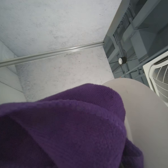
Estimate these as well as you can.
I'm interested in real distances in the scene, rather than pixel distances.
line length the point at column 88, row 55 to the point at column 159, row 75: 1.265 m.
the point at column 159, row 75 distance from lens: 1.330 m.
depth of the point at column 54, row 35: 0.628 m.
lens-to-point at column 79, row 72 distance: 0.796 m.
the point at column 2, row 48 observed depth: 0.627 m.
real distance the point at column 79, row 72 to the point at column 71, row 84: 0.113 m.
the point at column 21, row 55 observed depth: 0.725 m.
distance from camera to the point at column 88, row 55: 0.823 m.
